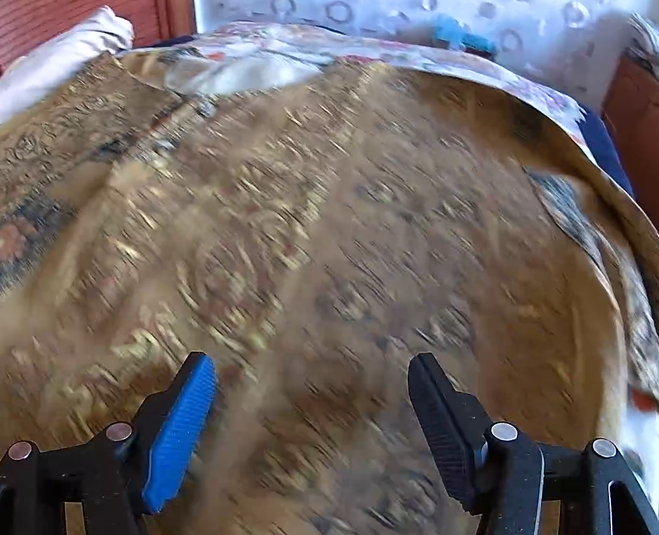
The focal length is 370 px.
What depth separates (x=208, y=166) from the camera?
0.191 meters

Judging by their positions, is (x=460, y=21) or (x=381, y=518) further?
(x=460, y=21)

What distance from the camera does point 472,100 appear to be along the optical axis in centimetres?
24.3

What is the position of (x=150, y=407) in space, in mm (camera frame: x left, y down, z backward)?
(43, 34, -77)

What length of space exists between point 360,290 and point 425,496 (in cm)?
8.3

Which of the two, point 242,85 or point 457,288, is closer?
point 457,288

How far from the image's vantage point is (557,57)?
1.315 meters

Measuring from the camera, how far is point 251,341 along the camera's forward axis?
129 millimetres

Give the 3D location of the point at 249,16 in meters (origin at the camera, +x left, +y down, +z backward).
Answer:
(0.429, -1.394, -1.659)

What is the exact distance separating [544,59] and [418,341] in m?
1.896

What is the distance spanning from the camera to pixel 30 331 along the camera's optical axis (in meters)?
0.120

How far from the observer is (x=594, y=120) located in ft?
2.945

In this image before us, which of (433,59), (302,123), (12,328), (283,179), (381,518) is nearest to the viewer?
(381,518)

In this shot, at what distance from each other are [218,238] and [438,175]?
0.126 metres

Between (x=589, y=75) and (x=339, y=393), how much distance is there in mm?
2021

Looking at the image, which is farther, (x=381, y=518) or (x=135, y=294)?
(x=135, y=294)

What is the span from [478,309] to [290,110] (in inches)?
7.00

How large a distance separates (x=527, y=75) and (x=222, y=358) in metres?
1.948

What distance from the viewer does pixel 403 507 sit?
96 mm

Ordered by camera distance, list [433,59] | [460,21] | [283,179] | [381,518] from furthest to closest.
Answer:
[460,21]
[433,59]
[283,179]
[381,518]

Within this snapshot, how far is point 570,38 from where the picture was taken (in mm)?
1215

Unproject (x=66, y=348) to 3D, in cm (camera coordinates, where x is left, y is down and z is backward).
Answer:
(10.5, 3.3, -11.7)

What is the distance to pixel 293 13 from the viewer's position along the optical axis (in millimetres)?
1595
